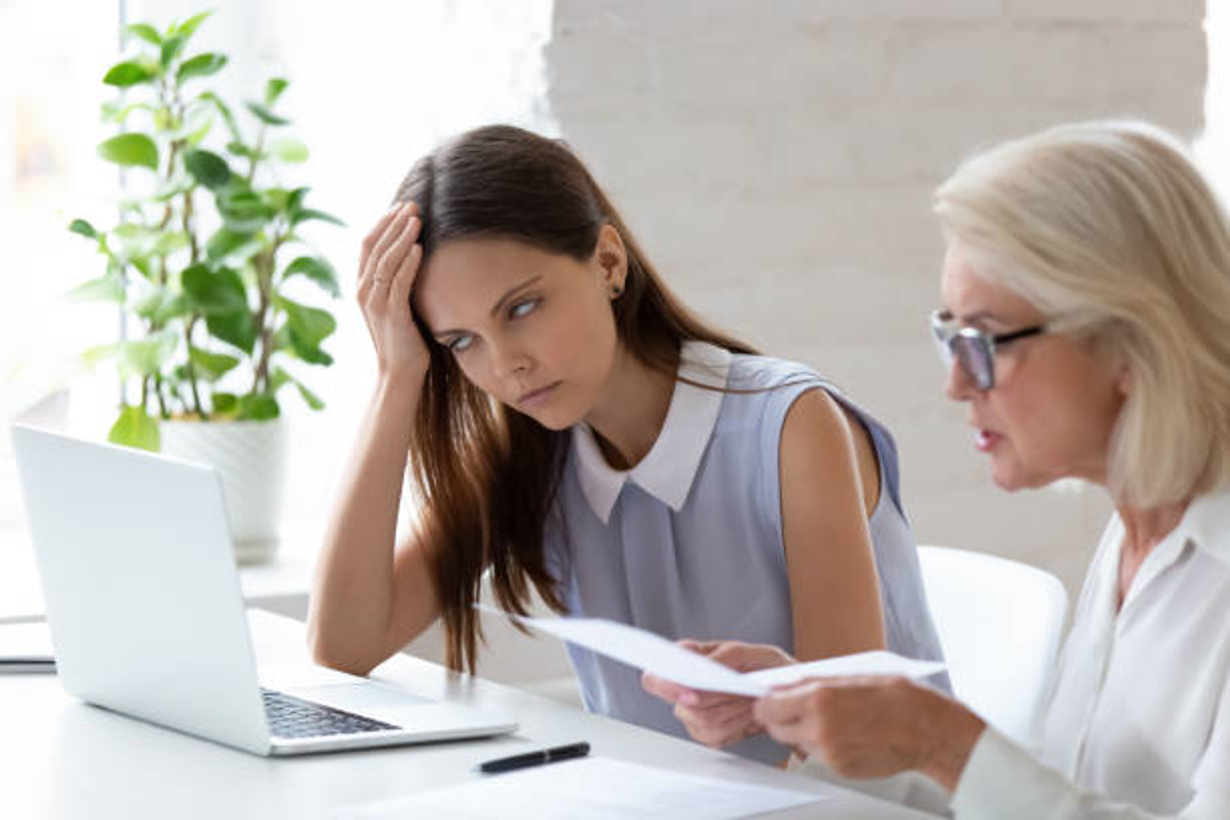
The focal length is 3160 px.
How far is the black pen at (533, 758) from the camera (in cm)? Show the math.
Opposite edges: (477, 770), (590, 748)
Real size across the view ≈ 9.0 cm
Apparent size = √((590 - 477)² + (770 - 748)²) = 115 px
Distance from the camera = focal length × real size / apparent size = 3160 × 9.0 / 115 = 247.3 cm
